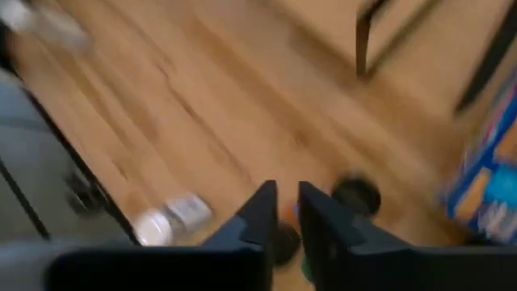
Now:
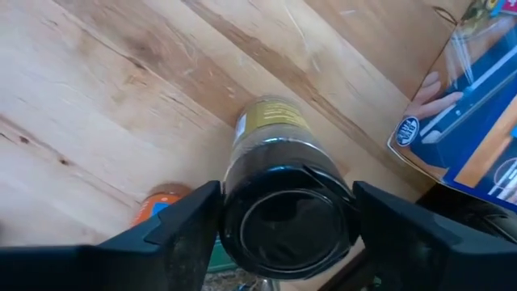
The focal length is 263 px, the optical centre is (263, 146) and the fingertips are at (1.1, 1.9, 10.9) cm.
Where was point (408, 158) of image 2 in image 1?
[445, 210]
